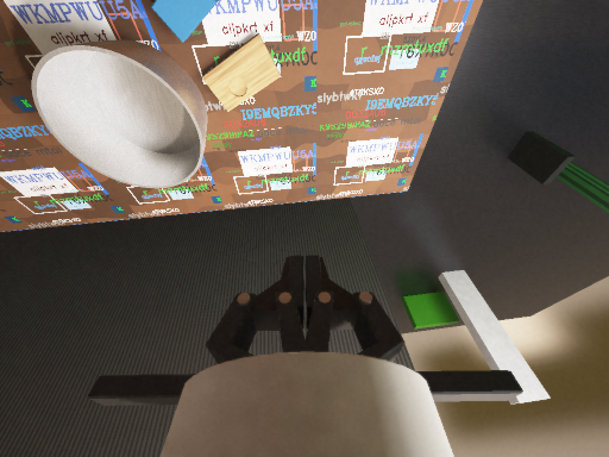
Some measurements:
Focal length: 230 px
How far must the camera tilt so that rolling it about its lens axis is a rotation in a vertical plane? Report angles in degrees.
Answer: 41°
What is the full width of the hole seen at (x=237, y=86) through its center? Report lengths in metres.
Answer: 0.021 meters
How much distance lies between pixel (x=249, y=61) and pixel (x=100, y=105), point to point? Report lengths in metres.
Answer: 0.181 meters
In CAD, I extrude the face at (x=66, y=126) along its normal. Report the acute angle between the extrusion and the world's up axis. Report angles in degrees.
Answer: 85°
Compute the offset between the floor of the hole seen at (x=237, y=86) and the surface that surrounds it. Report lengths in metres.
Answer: 0.003 meters
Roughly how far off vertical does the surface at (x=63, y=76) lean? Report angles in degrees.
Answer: 6°
